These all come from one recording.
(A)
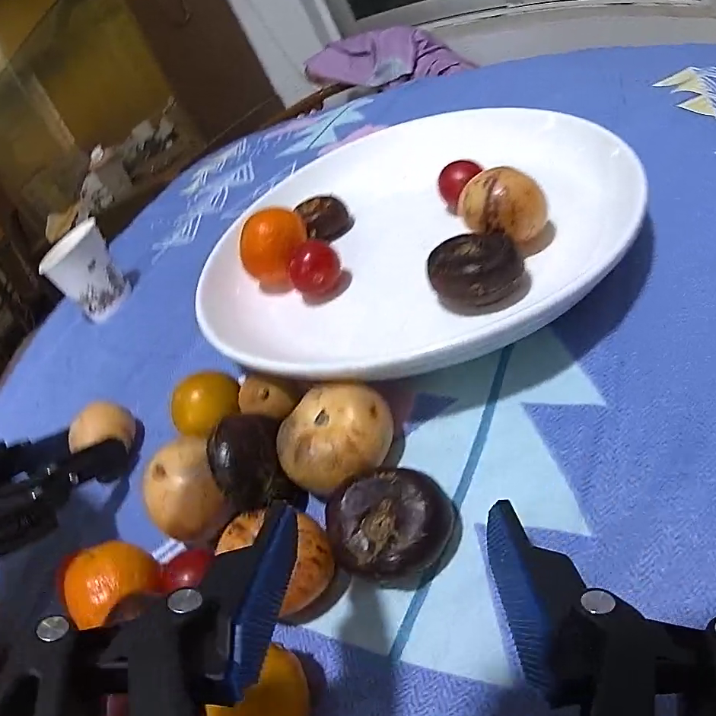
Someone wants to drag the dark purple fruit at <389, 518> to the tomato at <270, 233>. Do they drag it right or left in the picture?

Left

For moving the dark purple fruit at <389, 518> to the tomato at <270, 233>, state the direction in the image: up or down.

Up

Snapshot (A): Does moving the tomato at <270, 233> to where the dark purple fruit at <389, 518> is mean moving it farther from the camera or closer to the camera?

Closer

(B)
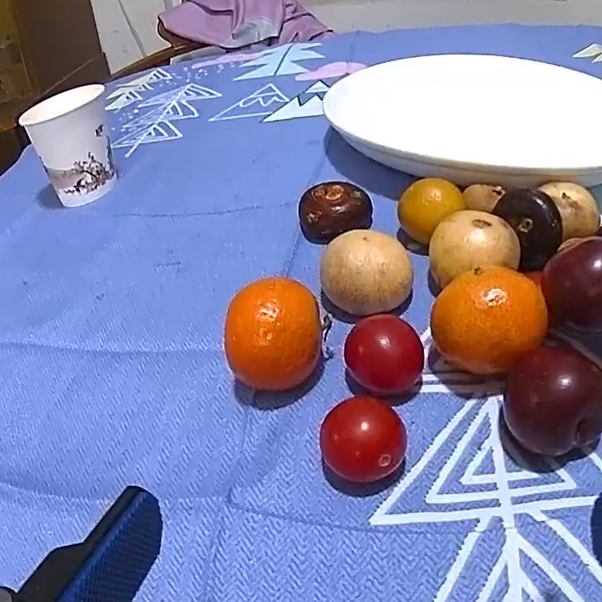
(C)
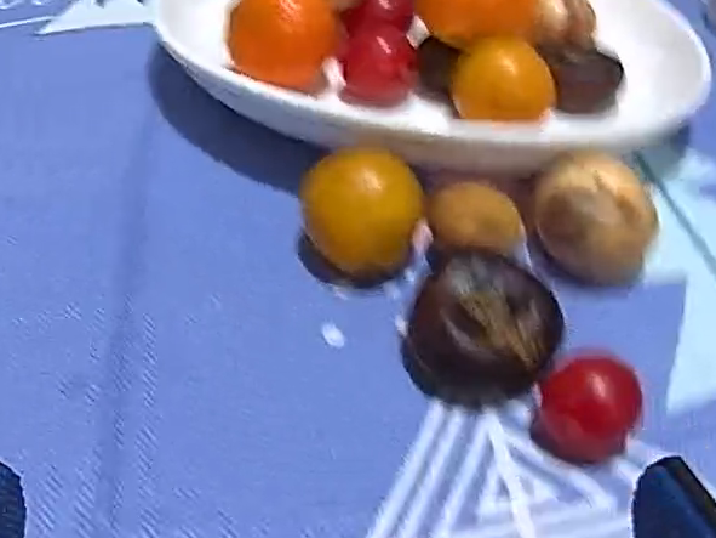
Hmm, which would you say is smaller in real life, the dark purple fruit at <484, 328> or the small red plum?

The small red plum

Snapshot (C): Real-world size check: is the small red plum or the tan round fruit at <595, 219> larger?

The tan round fruit

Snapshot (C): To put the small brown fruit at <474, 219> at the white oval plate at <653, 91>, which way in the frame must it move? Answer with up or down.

Up

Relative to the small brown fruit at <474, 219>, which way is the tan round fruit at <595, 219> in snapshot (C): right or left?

Right

